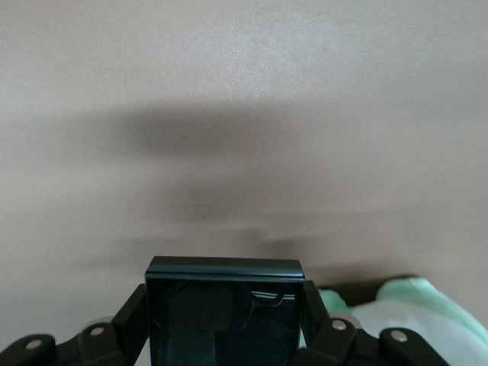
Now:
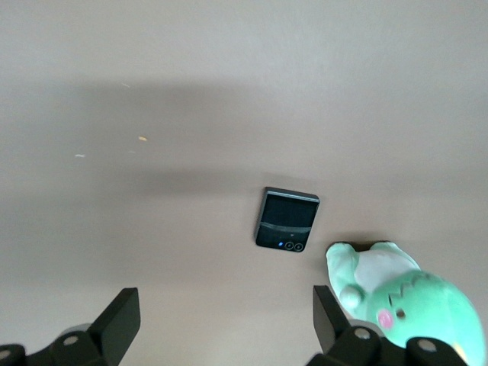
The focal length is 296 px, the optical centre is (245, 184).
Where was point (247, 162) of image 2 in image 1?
[83, 150]
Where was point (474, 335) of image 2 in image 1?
out of view
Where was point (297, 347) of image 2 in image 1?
out of view
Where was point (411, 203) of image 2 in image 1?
[442, 191]
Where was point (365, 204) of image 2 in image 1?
[346, 206]
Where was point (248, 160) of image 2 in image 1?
[85, 145]
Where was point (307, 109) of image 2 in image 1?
[176, 15]
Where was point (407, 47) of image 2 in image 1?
out of view
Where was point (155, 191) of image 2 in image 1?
out of view
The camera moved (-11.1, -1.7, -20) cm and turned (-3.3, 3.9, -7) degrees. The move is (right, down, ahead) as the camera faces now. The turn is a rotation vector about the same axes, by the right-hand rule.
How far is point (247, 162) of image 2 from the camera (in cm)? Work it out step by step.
In image 1: (83, 150)
Lens distortion: small
Corrected for the turn = (83, 150) rotated by (3.3, -3.9, 7) degrees = (61, 109)
Shift in x = 61 - 247 = -186 px
Pixels from centre = 61 - 245 = -184 px
Depth = (focal length · move right - pixels from centre · move ahead) / shift = (296 · (-11.1) - (-184) · (-20)) / (-186) = (-3285.6 - 3680) / (-186) = -6965.6 / (-186) = 37.4 cm
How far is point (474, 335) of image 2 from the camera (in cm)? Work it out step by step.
In image 1: out of view, so can't triangulate
Depth ≈ 26.0 cm
